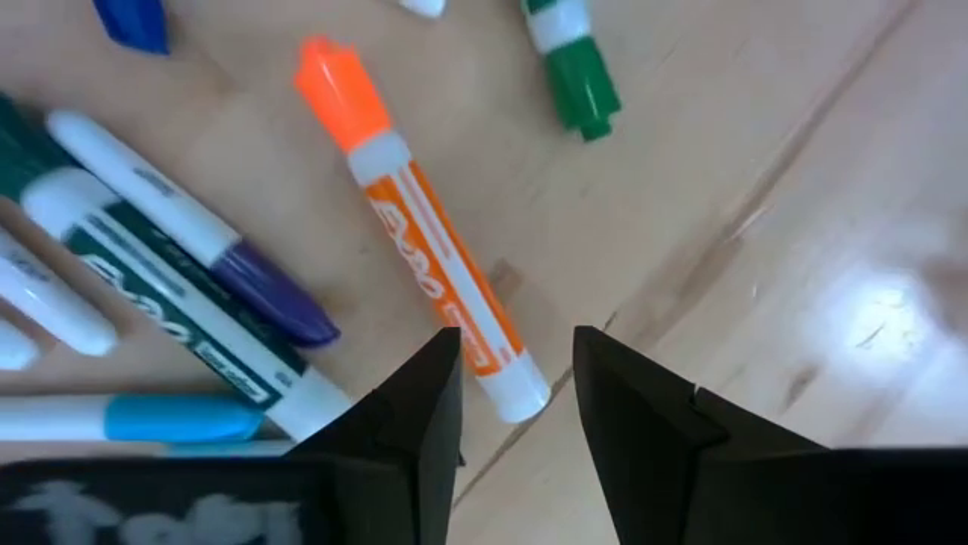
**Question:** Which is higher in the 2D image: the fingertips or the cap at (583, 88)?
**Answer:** the cap at (583, 88)

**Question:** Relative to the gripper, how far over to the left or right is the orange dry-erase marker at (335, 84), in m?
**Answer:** left by 0.049 m

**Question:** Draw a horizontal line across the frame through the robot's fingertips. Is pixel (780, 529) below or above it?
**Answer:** below

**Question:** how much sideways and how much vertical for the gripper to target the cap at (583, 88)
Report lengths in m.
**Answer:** right by 0.019 m and up by 0.055 m

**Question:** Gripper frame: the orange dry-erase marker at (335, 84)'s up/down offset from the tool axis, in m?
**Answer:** up by 0.056 m

